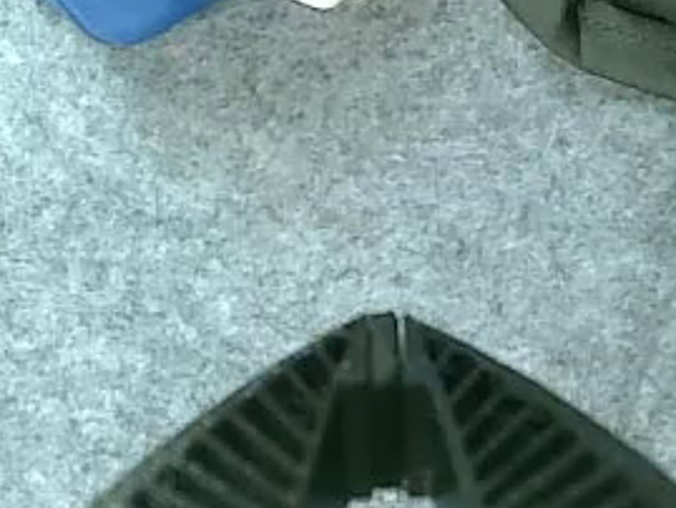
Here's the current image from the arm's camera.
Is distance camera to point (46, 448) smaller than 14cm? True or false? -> false
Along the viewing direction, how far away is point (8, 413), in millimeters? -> around 310mm
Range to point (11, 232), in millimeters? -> around 302mm
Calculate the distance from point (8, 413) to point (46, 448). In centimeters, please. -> around 1.4cm
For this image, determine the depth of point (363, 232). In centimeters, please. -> around 26.9cm
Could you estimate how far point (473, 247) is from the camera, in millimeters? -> around 260mm
